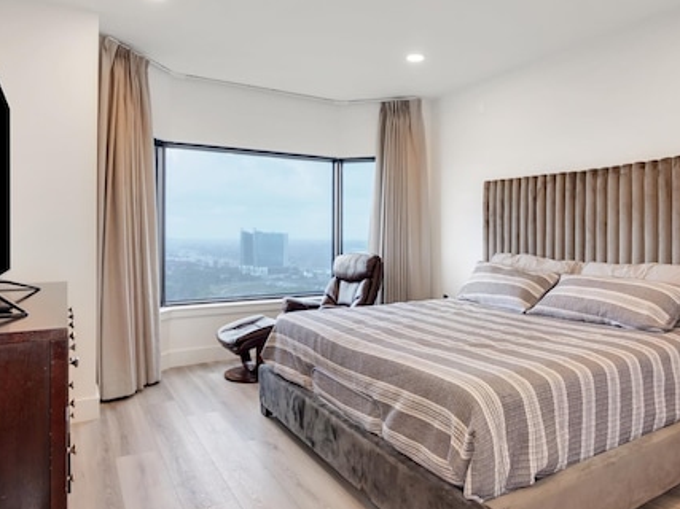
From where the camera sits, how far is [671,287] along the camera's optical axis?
260cm

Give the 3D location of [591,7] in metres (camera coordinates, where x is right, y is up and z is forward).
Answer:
(1.57, 1.55, 2.94)

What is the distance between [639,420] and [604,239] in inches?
65.8

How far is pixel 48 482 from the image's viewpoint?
1.13m

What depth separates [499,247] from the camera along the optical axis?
4.16 metres

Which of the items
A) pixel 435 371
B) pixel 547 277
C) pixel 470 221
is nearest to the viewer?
pixel 435 371

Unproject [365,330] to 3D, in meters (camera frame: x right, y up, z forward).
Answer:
(0.14, -0.41, 2.66)

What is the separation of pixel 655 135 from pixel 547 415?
236 centimetres

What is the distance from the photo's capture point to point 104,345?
360 centimetres

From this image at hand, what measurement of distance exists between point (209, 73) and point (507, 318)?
10.7 feet

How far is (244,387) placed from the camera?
155 inches

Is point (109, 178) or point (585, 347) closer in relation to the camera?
point (585, 347)

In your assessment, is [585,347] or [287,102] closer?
[585,347]

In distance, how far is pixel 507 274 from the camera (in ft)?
11.6

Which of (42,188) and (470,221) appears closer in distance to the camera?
(42,188)

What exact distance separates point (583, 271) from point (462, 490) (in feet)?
7.29

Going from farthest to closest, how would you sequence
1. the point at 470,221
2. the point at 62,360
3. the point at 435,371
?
the point at 470,221
the point at 435,371
the point at 62,360

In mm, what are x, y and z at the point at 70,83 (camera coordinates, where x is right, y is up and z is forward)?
(-1718, 1100, 3205)

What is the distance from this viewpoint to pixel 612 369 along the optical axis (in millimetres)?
1949

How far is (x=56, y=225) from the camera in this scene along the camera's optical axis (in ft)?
10.5

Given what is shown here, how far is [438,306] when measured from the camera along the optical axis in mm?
3491

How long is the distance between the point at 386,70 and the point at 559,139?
1560 mm

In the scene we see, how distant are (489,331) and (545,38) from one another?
2259mm
